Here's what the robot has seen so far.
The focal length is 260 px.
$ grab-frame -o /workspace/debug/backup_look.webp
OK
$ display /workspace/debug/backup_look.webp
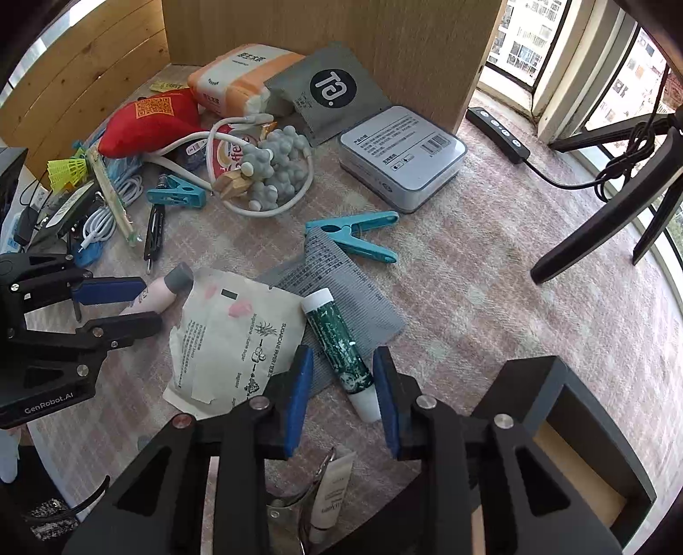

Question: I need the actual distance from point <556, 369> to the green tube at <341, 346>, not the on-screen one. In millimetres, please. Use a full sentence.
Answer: Point <556, 369> and the green tube at <341, 346> sit about 96 millimeters from each other.

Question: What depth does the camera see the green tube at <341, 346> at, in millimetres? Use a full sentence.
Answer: The camera depth at the green tube at <341, 346> is 112 millimeters.

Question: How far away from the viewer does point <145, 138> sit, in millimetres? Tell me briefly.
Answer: The picture puts point <145, 138> at a depth of 134 millimeters.

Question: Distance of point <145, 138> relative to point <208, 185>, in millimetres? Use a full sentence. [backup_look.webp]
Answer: The segment joining point <208, 185> and point <145, 138> has a length of 73 millimeters.

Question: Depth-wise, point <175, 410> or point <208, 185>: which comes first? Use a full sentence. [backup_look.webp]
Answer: Of point <175, 410> and point <208, 185>, the camera is closer to point <175, 410>.

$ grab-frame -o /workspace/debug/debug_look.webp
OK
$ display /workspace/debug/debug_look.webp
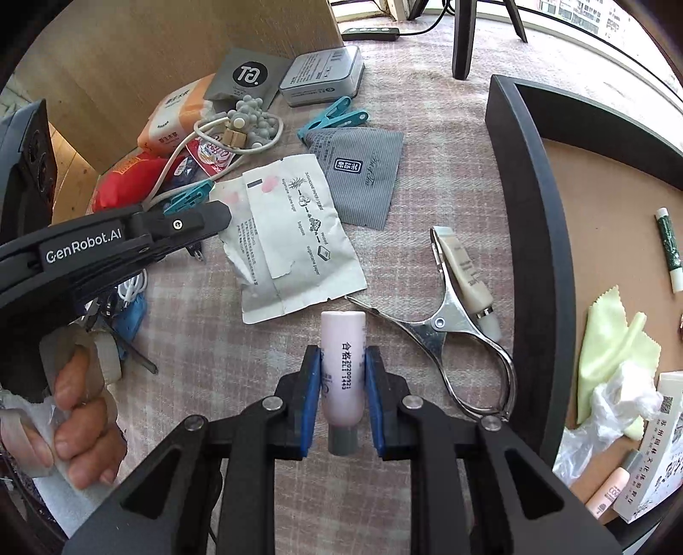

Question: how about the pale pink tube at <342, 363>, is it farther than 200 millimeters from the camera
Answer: No

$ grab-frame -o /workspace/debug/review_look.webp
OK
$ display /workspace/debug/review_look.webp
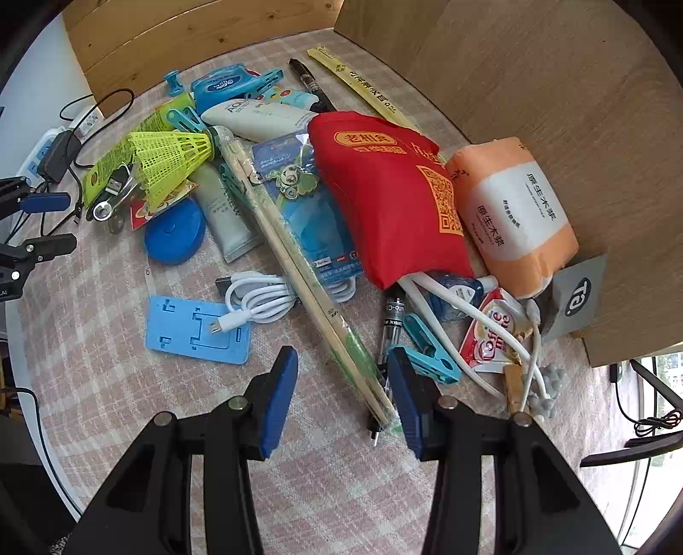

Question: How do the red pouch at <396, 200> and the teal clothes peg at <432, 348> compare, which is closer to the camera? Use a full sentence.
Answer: Of the red pouch at <396, 200> and the teal clothes peg at <432, 348>, the one in front from the camera's view is the red pouch.

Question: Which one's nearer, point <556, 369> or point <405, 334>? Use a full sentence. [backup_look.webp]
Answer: Point <556, 369> and point <405, 334> differ in depth, and the closer of them is point <556, 369>.

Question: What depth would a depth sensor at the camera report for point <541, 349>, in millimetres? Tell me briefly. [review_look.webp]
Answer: The picture puts point <541, 349> at a depth of 151 millimeters.

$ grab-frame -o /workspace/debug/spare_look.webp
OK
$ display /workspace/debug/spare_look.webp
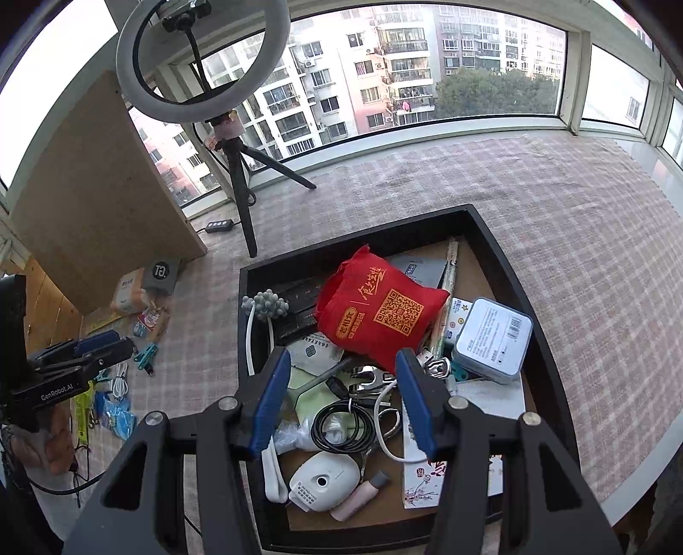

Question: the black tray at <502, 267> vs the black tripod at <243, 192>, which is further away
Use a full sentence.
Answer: From the camera's viewpoint, the farther of the black tray at <502, 267> and the black tripod at <243, 192> is the black tripod.

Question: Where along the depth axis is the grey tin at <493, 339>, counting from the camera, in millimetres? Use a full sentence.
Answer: The camera sees the grey tin at <493, 339> at a depth of 203 millimeters.

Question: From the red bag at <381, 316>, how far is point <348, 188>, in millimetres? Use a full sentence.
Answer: The distance separating the red bag at <381, 316> and point <348, 188> is roughly 270 millimeters.

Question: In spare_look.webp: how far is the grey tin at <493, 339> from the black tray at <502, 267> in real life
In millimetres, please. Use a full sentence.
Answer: distance from the black tray at <502, 267> to the grey tin at <493, 339> is roughly 88 millimeters

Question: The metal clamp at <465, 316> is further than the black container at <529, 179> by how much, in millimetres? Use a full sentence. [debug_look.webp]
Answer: Along the viewing axis, the metal clamp at <465, 316> lies beyond the black container at <529, 179> by 29 millimeters.

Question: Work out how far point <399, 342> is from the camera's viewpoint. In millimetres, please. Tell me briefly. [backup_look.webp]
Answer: The camera is separated from point <399, 342> by 130 millimeters.

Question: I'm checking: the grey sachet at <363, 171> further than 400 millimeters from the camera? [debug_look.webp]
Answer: No

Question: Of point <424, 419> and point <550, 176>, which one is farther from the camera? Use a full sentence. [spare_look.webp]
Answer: Comparing point <424, 419> and point <550, 176>, the more distant object is point <550, 176>.

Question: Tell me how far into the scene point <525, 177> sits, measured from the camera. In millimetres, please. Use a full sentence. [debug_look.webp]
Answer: Judging by eye, point <525, 177> is 100 millimeters from the camera.

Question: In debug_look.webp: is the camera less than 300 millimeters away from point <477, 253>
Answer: Yes

